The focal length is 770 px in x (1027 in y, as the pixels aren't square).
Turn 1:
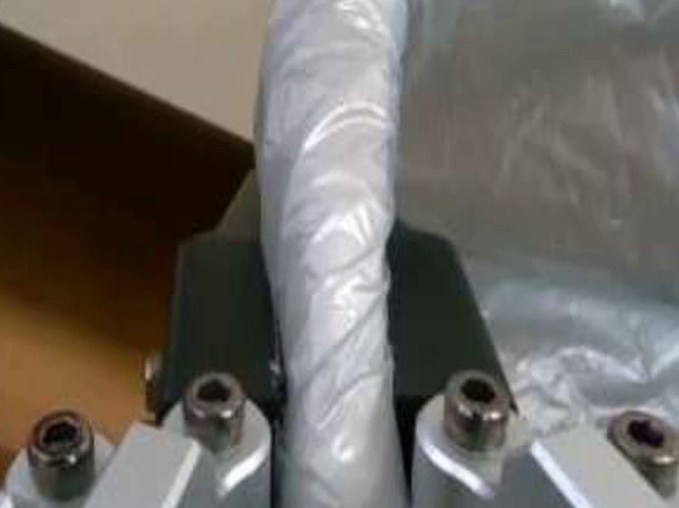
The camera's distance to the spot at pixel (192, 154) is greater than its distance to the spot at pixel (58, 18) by 14.0 inches.
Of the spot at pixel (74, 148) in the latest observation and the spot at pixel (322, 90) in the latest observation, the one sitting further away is the spot at pixel (74, 148) in the latest observation.
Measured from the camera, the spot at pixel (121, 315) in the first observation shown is 20.0 inches away.
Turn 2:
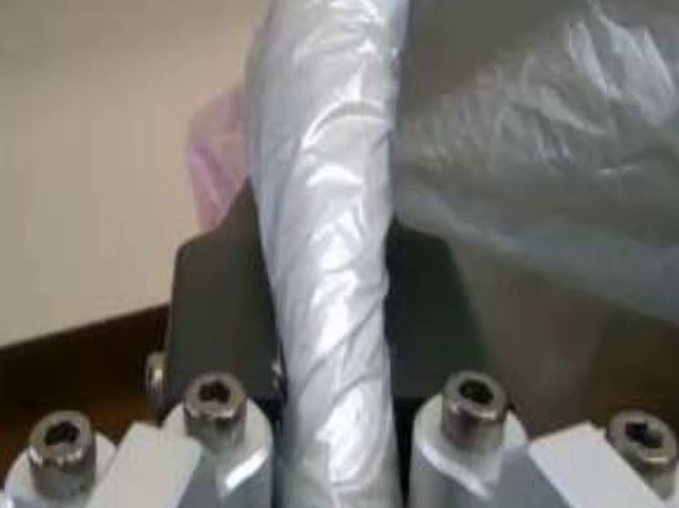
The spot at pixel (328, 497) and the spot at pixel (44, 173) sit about 10.0 inches from each other.
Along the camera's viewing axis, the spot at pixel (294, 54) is 4.4 inches out.
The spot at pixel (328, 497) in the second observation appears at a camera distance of 3.7 inches.
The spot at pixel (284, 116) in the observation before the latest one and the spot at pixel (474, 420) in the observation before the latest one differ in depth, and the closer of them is the spot at pixel (474, 420) in the observation before the latest one.
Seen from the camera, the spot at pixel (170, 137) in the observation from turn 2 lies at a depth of 12.7 inches.
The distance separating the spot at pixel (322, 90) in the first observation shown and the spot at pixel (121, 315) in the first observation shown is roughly 16.8 inches.
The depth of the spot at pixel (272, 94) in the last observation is 4.5 inches.
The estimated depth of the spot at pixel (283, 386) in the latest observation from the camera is 4.0 inches.
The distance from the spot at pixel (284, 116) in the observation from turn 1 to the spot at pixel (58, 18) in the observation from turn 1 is 8.4 inches.
